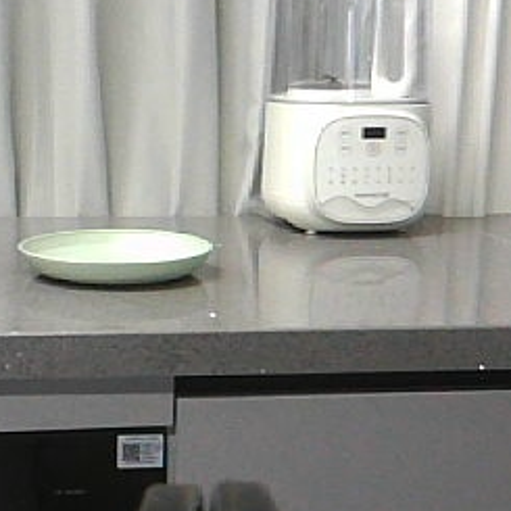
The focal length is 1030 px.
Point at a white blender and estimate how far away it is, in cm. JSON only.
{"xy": [349, 105], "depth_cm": 128.3}
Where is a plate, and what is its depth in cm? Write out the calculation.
Pixel: (155, 265)
Edges: (23, 256), (207, 256)
Size in pixels = 207 - 23 = 184 px
Actual size ≈ 18.1 cm
Distance = focal length · actual size / size in pixels = 1030 · 18.1 / 184 = 101.3 cm
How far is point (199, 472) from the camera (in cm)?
89.7
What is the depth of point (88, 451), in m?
0.883
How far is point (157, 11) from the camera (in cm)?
142.6
